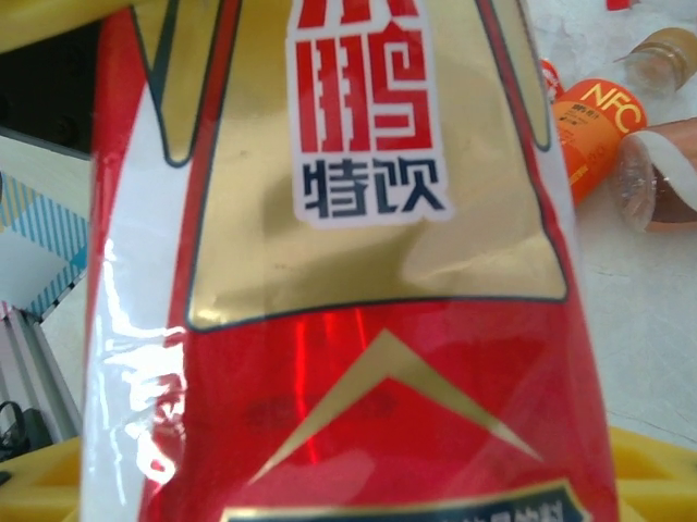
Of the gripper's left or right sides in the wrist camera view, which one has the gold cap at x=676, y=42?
Right.
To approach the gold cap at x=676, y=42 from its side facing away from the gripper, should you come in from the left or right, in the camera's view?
Right.
